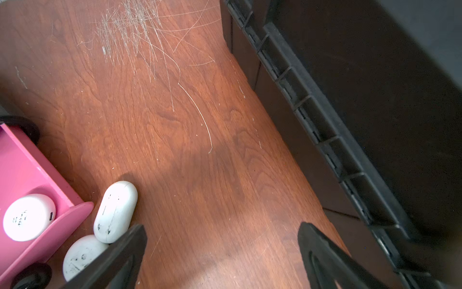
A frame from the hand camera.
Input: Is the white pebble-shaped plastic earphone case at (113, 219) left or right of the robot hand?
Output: Left
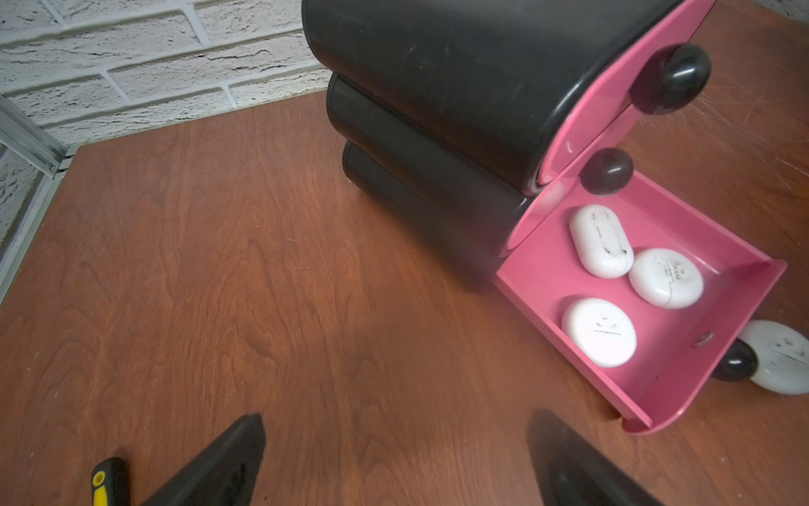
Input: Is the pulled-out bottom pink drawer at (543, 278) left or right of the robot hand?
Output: Right
